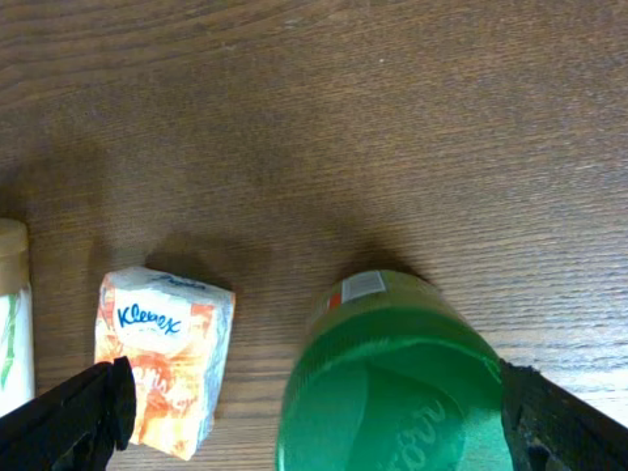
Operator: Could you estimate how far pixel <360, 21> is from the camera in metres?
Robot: 0.168 m
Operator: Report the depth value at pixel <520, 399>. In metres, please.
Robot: 0.088 m
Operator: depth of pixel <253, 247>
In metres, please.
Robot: 0.190 m
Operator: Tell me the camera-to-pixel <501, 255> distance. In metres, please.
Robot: 0.174 m
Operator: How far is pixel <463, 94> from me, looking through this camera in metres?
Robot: 0.167 m
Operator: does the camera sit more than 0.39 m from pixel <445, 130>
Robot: no
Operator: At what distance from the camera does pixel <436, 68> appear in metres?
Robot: 0.167 m
